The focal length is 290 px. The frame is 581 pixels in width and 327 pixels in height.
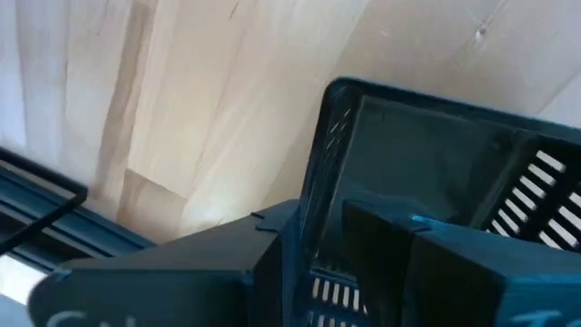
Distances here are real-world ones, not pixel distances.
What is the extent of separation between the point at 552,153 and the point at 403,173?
0.065 m

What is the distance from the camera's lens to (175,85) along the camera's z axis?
16.6 centimetres

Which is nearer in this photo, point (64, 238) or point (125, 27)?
point (125, 27)

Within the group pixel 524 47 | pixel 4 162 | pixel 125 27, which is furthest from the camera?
pixel 4 162

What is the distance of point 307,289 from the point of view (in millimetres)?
193

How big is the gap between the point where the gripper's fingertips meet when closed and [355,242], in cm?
2.2

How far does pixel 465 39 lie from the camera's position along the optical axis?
132 mm

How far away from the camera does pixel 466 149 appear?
15.2 centimetres

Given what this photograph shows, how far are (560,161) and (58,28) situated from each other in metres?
0.260

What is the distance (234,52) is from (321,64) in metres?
0.045

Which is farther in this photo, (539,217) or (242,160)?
(242,160)

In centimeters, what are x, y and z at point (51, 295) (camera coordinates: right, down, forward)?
(-2.8, 1.5, 3.4)

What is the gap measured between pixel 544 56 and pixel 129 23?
20.2 cm

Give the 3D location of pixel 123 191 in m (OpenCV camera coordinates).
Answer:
(-0.122, 0.018, 0.210)

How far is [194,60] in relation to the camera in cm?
15.7

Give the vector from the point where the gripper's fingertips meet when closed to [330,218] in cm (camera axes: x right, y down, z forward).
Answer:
(1.4, 1.4, 7.6)

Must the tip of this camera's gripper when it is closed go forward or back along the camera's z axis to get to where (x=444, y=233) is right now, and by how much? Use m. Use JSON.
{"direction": "back", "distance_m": 0.051}

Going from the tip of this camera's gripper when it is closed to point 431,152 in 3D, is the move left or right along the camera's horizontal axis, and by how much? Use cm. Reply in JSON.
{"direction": "right", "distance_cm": 6.4}

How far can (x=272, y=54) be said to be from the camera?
0.488 feet

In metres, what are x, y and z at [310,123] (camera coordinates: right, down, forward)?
(0.010, -0.024, 0.162)

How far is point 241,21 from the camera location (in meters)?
0.144

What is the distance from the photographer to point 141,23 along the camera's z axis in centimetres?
15.3

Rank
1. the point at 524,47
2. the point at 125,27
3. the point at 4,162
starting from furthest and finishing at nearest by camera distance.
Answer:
the point at 4,162
the point at 125,27
the point at 524,47

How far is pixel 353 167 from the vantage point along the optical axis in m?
0.169

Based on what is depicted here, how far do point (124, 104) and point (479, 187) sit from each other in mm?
211

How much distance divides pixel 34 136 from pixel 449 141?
0.264 metres
